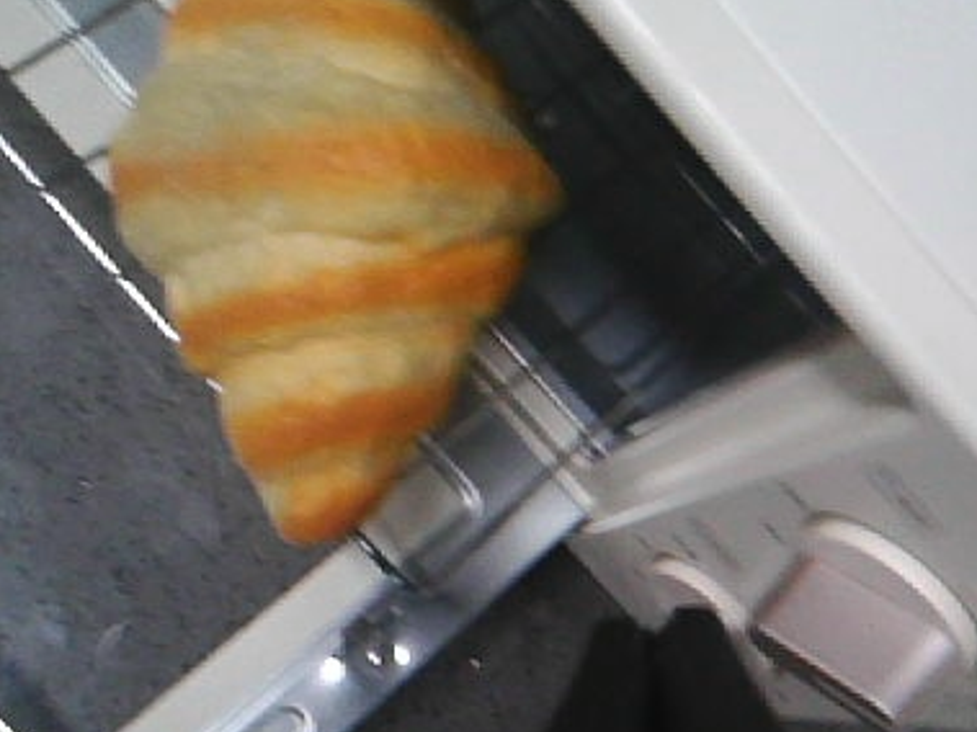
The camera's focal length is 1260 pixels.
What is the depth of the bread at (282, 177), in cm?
23.5
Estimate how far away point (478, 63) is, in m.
0.244
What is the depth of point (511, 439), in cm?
30.9
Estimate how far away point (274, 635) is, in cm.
28.6
